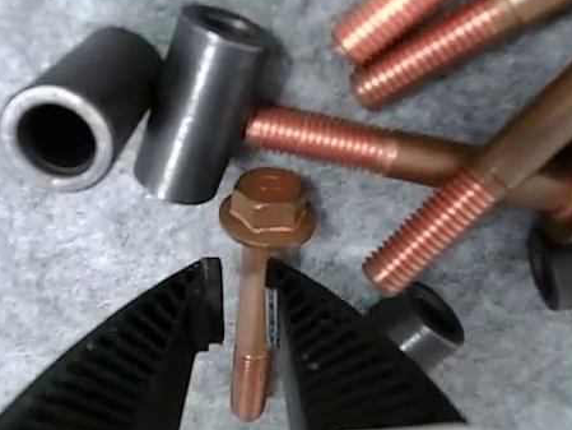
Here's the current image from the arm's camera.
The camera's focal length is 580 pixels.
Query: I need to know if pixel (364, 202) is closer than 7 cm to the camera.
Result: nope
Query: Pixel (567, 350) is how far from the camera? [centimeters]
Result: 16.3 cm
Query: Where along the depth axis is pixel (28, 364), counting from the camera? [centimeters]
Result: 16.7 cm
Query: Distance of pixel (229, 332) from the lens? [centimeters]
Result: 16.2 cm
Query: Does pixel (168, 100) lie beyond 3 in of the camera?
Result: yep
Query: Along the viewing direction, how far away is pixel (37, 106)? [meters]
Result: 0.092 m
